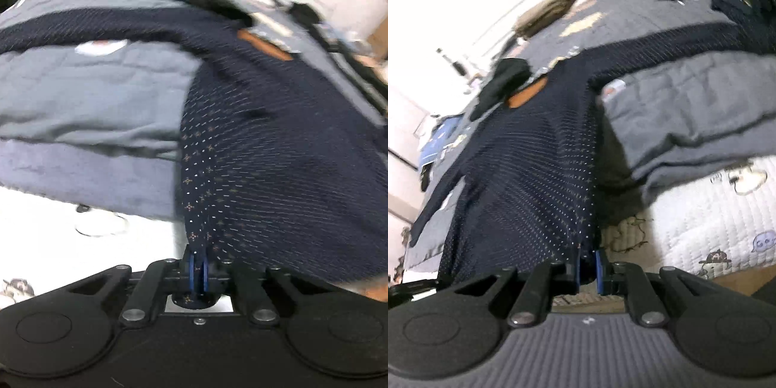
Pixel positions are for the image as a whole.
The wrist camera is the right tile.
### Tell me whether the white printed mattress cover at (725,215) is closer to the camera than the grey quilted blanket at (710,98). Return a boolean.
True

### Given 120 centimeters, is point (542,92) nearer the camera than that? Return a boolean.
True

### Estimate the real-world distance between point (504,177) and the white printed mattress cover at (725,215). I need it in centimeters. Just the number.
35.6

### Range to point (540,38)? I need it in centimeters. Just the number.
107.1

